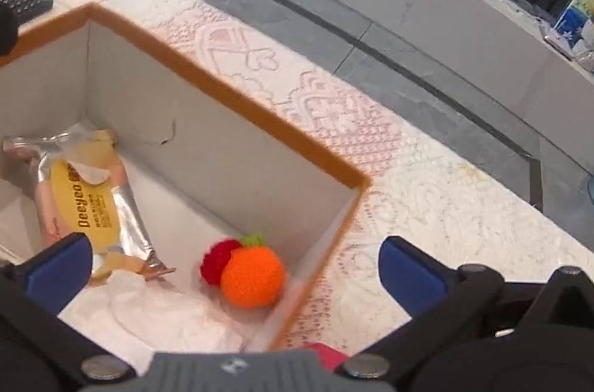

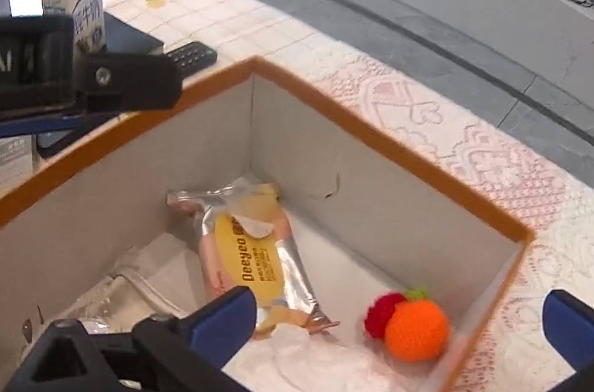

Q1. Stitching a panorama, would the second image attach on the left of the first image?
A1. yes

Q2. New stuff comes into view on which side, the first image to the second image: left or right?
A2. left

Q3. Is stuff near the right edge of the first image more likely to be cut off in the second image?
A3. yes

